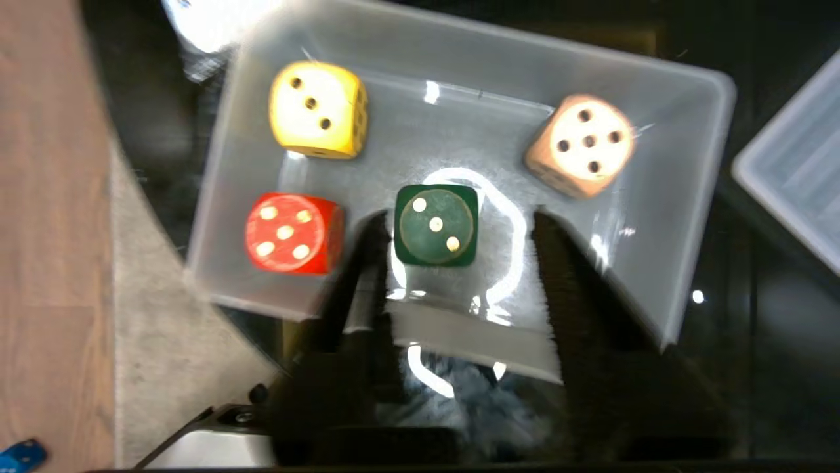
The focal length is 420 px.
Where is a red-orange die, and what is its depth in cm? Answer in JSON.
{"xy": [296, 222], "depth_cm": 27.8}
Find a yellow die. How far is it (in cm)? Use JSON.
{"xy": [319, 94], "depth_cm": 26.6}
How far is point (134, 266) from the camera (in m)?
0.81
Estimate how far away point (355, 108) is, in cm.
27.6
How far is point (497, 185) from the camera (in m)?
0.31
